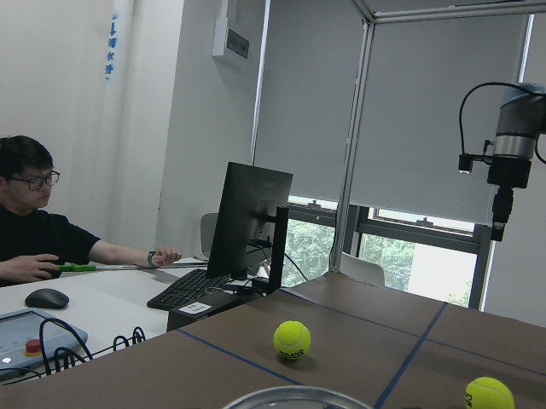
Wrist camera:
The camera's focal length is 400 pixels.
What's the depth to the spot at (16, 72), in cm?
Roughly 209.8cm.
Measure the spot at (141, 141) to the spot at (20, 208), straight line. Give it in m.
Roughly 1.029m.
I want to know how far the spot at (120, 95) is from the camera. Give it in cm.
Roughly 240.0cm.
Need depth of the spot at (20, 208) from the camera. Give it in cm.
Roughly 140.9cm.
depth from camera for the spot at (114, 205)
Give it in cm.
Roughly 245.3cm.
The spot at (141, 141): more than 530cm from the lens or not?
No.
